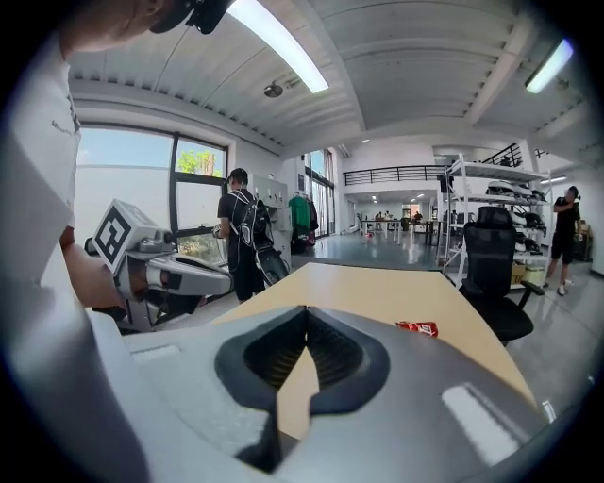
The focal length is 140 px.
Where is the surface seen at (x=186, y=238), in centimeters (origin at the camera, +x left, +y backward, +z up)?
(180.8, -176.0, -2.6)

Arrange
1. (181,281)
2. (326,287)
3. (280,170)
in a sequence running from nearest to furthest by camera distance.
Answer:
(181,281) → (326,287) → (280,170)

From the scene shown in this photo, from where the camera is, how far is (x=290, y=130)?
88.08 inches

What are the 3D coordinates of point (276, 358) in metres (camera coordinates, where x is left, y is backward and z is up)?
(0.020, -0.076, -0.080)

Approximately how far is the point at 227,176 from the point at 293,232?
1.868m

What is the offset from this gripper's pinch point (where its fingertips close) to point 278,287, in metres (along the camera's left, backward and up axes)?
(0.159, -0.692, -0.245)

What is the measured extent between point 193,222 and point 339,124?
287.3 cm

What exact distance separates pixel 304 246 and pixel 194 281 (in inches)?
134.91

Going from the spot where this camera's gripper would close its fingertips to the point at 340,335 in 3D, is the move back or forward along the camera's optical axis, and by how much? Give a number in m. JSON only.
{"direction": "back", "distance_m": 0.032}

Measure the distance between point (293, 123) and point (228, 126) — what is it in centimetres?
105.2

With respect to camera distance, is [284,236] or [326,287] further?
[284,236]

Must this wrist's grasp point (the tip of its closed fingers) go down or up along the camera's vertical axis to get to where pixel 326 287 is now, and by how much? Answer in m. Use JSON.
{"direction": "down", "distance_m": 0.234}

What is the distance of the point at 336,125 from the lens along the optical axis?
213.0cm

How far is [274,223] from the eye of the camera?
95.39 inches

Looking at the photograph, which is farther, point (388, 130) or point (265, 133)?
point (265, 133)

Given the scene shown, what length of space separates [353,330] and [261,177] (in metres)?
2.280

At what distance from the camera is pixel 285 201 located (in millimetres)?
2568

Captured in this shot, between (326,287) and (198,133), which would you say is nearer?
(326,287)

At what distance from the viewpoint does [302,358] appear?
0.344 m

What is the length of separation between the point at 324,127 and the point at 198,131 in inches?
80.78

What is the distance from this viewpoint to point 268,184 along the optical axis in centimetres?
215.4

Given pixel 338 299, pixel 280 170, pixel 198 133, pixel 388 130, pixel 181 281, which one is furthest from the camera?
pixel 280 170

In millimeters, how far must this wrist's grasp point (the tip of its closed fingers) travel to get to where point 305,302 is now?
589

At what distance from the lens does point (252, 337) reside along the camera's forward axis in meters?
0.067

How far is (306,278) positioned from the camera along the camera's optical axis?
0.905 meters

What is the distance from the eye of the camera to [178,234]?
1617 millimetres

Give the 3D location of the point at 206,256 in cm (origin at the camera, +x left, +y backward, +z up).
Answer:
(167.8, -206.8, -32.7)
